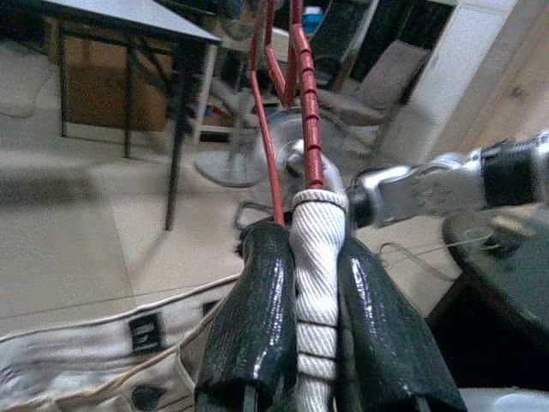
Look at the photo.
1. Say which is nearer to the lens: the point at (x=125, y=262) or the point at (x=334, y=299).
A: the point at (x=125, y=262) B: the point at (x=334, y=299)
B
2. Looking at this photo, what's the depth of the point at (x=107, y=299)?
A: 30.7 cm B: 55.1 cm C: 99.0 cm D: 177.9 cm
C
3. Camera distance of the point at (x=184, y=67)?
A: 226.8 cm B: 103.3 cm C: 47.0 cm D: 21.4 cm
B
